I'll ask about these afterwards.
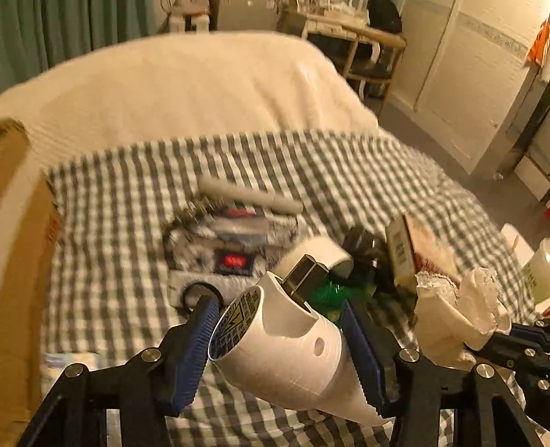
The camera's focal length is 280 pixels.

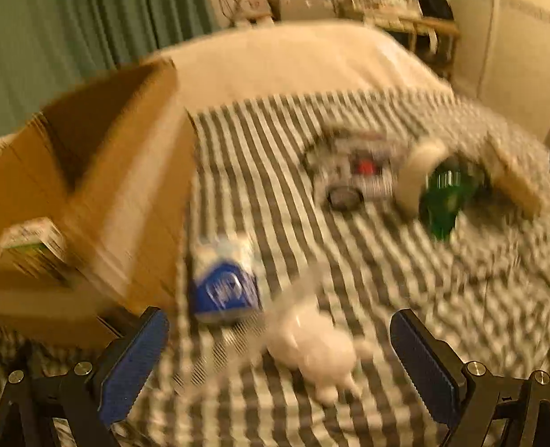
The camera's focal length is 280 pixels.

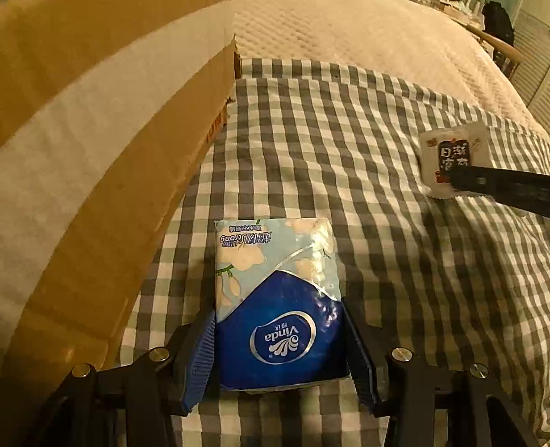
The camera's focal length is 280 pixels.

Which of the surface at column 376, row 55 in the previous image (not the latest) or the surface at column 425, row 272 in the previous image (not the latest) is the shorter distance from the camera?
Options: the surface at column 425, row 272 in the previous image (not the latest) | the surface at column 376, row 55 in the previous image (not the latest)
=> the surface at column 425, row 272 in the previous image (not the latest)
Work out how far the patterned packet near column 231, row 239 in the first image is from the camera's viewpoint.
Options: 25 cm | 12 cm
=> 25 cm
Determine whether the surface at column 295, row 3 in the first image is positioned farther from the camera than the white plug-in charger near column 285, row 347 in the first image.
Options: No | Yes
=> Yes
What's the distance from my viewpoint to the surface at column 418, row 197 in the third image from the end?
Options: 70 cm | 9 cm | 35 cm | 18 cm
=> 35 cm
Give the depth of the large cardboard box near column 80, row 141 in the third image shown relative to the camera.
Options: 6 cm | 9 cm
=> 6 cm
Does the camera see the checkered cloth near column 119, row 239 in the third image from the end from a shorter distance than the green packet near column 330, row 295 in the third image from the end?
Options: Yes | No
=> No
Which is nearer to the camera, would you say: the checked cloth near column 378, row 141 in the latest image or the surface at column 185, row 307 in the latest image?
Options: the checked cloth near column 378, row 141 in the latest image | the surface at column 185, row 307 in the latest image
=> the surface at column 185, row 307 in the latest image
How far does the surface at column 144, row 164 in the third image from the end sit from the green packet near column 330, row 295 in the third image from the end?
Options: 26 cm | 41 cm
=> 26 cm
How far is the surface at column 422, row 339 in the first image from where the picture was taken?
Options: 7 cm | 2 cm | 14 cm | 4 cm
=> 14 cm
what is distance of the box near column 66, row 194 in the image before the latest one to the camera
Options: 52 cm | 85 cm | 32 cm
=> 32 cm
